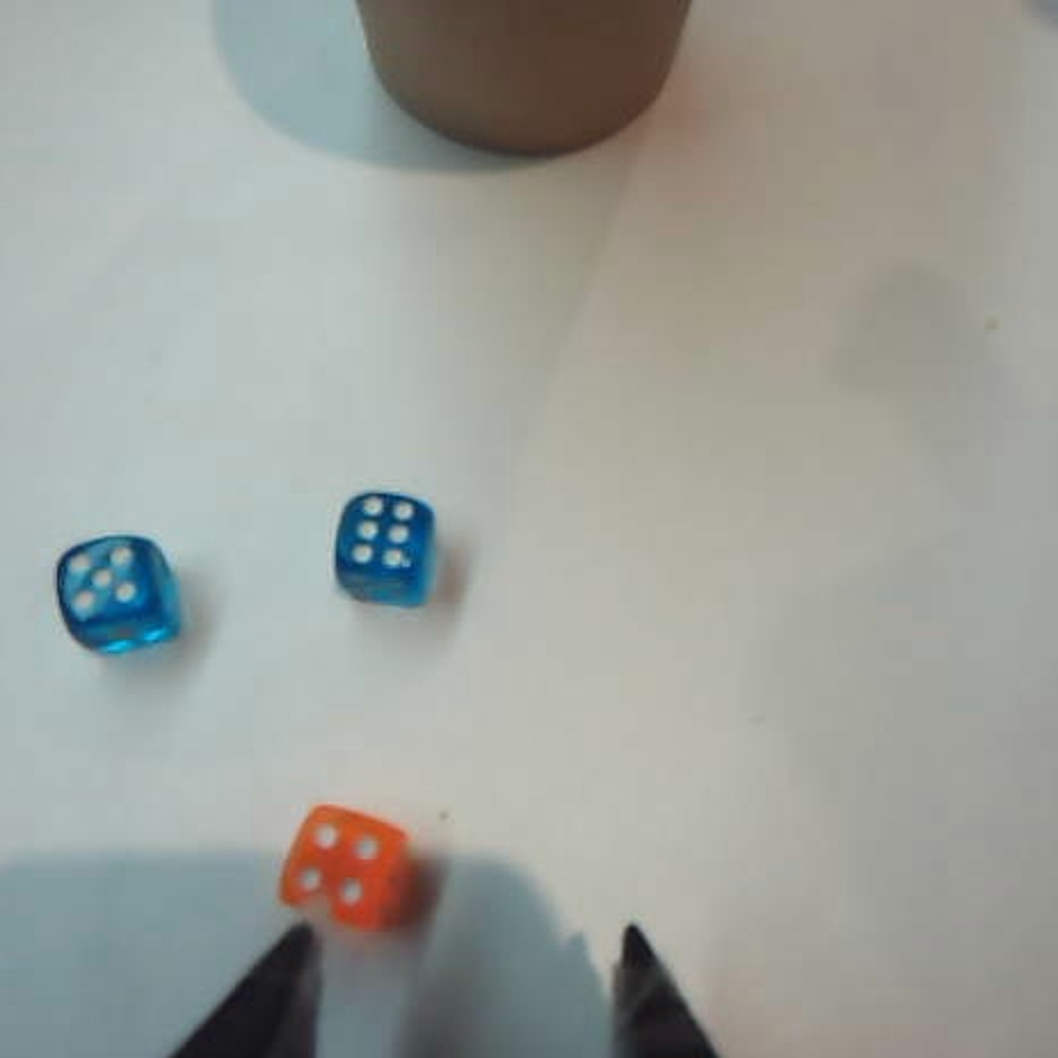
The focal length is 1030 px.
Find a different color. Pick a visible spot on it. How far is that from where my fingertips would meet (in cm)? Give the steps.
Where the fingertips would meet: at (464, 967), depth ≈ 9.5 cm
Different color: at (348, 864), depth ≈ 11.8 cm
Forward = object depth - fingertip depth = 11.8 - 9.5 = 2.3 cm
Right of the fingertips ≈ -1.5 cm
Down from the fingertips ≈ -0.2 cm
Straight-line distance = √(forward² + right² + down²) = √(2.3² + (-1.5)² + (-0.2)²) = 2.8 cm
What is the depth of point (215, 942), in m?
0.125
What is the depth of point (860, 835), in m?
0.135
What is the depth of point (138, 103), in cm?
17.1
